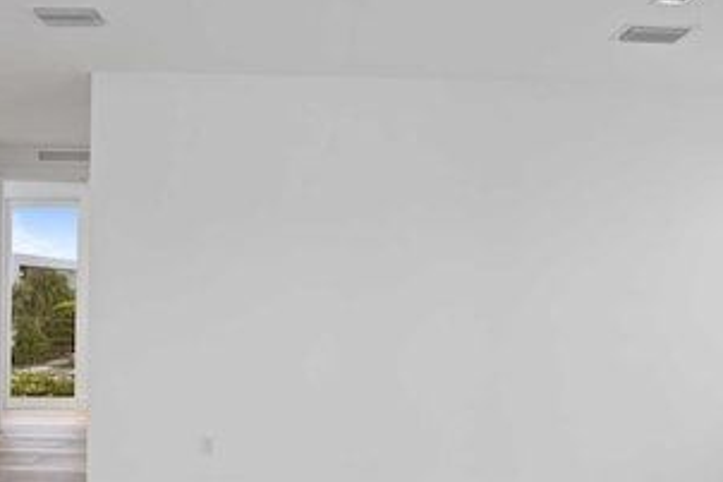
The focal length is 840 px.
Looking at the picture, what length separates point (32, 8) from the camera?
146 inches

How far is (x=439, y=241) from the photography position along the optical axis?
501 cm

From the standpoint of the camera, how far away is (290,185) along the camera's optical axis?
495 cm

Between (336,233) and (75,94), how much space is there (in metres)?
1.96

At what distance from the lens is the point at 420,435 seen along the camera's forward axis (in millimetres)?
4897

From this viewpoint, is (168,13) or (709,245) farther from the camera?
(709,245)

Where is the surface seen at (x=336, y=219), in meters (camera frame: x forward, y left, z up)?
(4.96, 0.15, 0.12)

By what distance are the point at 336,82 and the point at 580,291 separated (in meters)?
1.89

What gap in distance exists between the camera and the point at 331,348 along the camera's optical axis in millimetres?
4911

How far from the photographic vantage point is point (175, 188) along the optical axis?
16.0 ft

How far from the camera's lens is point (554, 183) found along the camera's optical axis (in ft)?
16.7

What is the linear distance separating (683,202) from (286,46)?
2537 millimetres

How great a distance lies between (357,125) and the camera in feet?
16.4

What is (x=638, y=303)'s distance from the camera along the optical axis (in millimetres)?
5077

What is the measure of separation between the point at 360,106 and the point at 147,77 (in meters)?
1.24

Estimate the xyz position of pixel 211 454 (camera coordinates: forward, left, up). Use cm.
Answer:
(479, 87, -124)

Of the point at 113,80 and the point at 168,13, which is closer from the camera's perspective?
the point at 168,13

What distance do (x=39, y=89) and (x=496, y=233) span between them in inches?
116

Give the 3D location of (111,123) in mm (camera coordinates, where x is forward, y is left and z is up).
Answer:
(4851, 1445, 670)

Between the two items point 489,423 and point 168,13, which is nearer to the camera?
point 168,13

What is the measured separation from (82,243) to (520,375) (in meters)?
5.75
